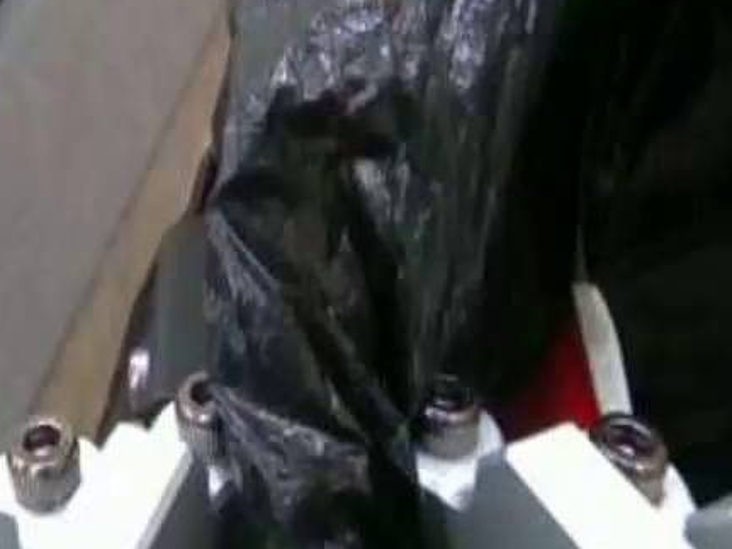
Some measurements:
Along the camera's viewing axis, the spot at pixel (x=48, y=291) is 53cm out.
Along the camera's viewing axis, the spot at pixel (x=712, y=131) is 20cm out.
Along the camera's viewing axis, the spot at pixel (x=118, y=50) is 53cm out.
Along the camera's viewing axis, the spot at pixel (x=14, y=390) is 52cm out.
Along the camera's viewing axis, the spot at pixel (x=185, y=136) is 62cm out.
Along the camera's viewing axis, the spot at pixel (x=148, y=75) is 58cm out.
